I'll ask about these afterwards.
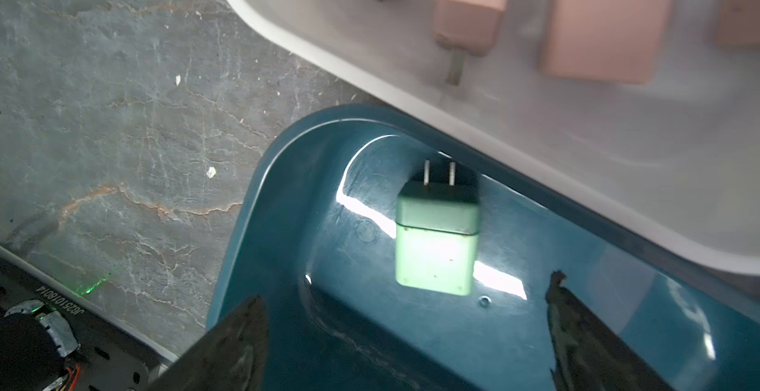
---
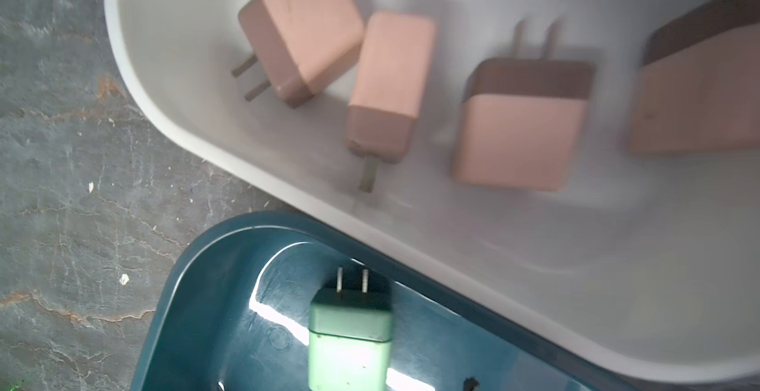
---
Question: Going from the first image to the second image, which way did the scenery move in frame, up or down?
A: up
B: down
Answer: B: down

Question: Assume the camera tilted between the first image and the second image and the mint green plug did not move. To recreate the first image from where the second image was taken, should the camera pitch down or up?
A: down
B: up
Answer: A: down

